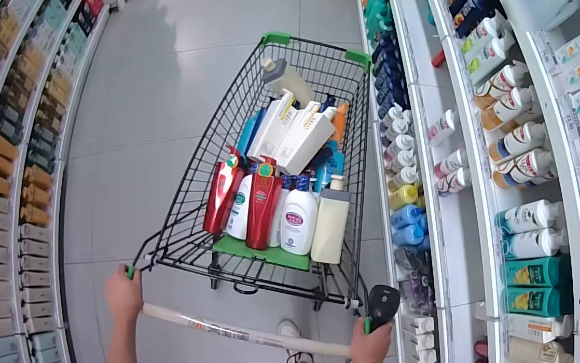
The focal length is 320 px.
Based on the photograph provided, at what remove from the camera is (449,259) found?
988mm

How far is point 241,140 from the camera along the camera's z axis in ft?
3.574

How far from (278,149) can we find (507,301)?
0.778m

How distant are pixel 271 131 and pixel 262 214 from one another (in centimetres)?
26.5

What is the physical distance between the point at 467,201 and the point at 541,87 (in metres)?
0.649

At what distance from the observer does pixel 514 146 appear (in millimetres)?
660

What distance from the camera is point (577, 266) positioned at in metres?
0.394

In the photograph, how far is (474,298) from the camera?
954 mm

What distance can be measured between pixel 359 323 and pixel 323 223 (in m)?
0.332

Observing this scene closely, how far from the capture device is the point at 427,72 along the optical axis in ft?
3.951

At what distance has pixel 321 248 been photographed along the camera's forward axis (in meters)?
0.856

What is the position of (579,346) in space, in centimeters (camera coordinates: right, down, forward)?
(52.6, 29.6, 35.0)

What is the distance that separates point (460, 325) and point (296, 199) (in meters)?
0.721

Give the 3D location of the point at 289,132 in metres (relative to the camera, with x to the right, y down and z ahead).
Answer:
(-0.004, -0.151, 0.988)

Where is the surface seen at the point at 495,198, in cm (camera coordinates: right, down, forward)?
(52.5, 3.1, 70.7)

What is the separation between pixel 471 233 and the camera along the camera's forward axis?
1.041 m

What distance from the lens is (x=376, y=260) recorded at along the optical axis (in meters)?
1.439
